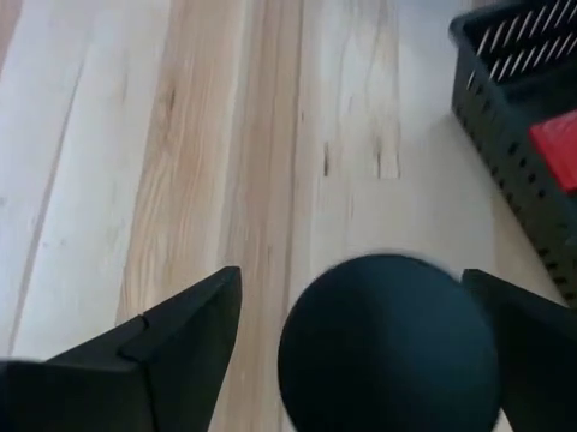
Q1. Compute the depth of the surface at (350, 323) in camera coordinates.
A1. 3.0 inches

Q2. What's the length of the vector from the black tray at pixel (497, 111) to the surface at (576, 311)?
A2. 3.6 inches

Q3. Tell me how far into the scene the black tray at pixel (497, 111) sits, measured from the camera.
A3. 5.8 inches

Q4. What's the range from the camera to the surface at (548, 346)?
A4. 2.7 inches

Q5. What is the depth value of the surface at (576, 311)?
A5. 6.2 inches

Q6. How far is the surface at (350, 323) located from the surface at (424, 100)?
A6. 6.4 inches

